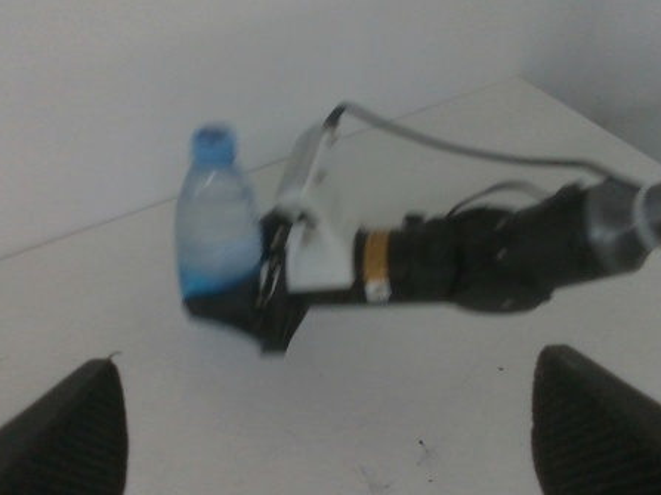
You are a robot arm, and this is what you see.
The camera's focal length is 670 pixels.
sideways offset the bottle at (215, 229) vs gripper Left: 6.8 cm.
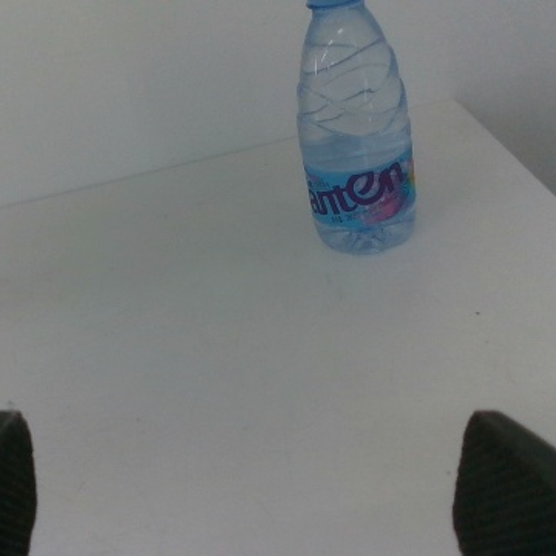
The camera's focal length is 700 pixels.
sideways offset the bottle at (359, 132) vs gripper Right: 7.8 cm.
